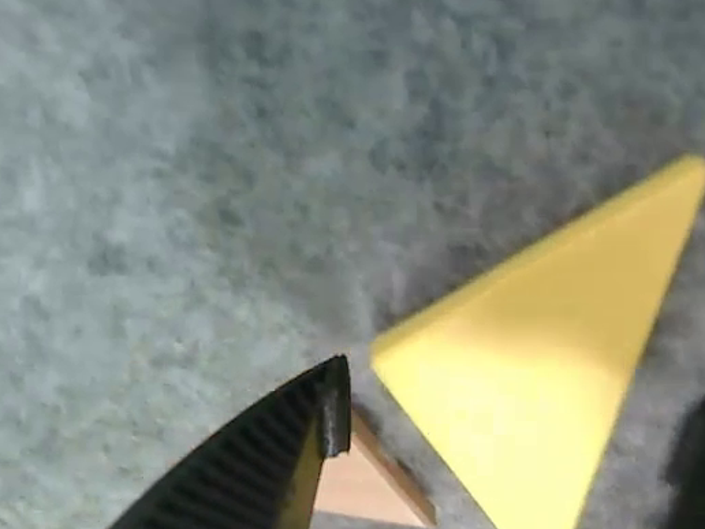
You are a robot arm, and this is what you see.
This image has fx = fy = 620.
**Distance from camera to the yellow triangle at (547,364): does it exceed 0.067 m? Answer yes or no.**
Yes.

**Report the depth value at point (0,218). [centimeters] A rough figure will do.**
14 cm.

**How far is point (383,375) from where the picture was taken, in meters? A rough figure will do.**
0.12 m.

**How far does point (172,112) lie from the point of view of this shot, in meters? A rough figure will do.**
0.12 m.

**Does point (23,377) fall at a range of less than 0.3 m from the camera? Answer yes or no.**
Yes.

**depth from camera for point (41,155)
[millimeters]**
130 mm.

